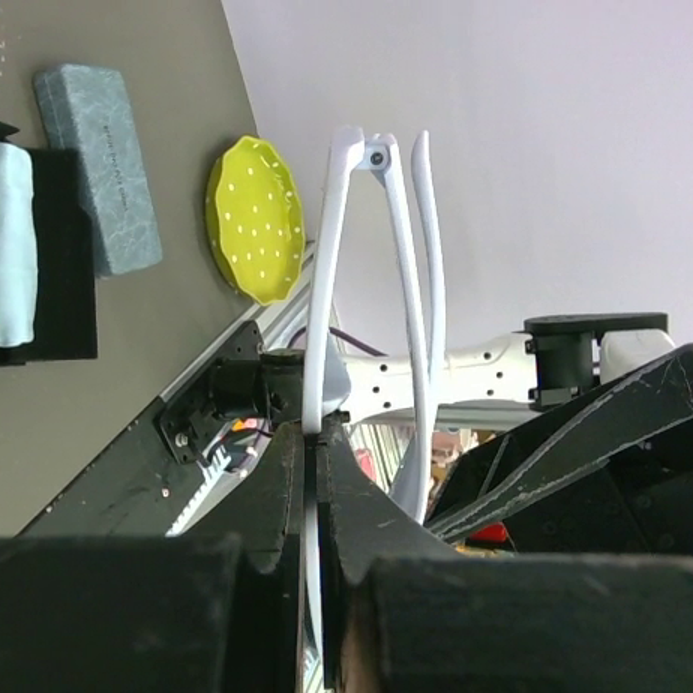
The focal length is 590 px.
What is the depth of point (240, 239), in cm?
67.8
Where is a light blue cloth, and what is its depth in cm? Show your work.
Pixel: (6, 191)
Edges: (3, 143), (12, 347)
Apparent size = √((12 − 3)² + (347 − 143)²) = 204 px
True size ≈ 14.3 cm
Distance = focal length × true size / apparent size = 590 × 14.3 / 204 = 41.4 cm
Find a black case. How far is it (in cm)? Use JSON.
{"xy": [66, 330], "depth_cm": 43.8}
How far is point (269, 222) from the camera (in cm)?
73.2
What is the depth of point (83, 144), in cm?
44.3
